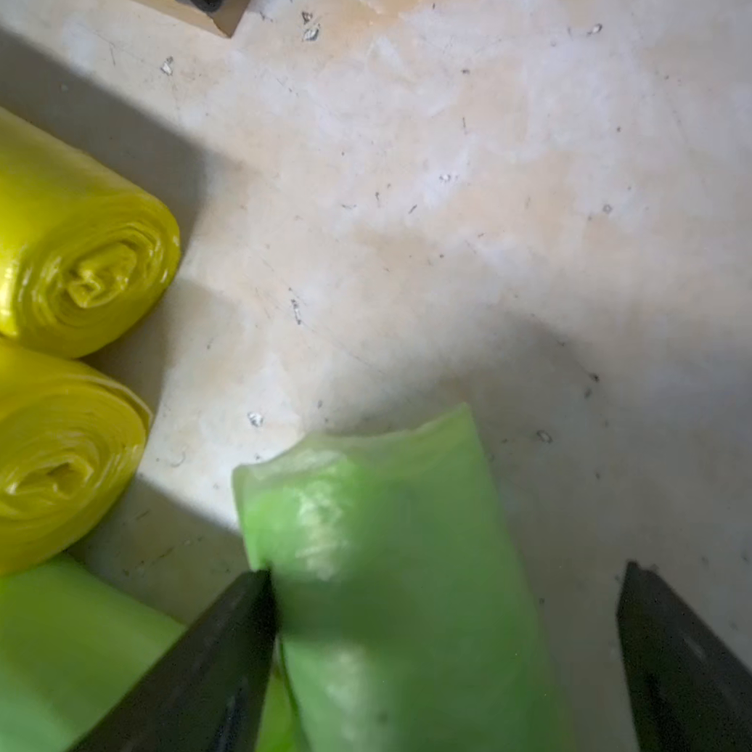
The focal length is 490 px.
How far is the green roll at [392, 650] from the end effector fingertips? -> 1.5 centimetres
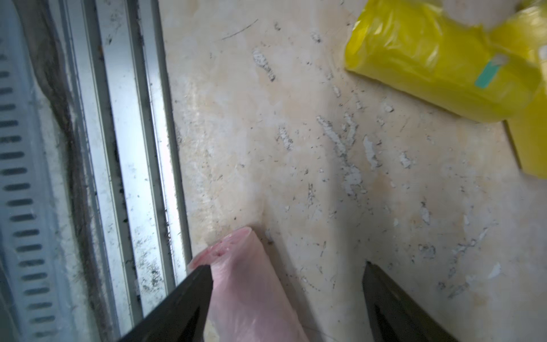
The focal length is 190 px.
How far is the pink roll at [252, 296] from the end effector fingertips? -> 5.6 centimetres
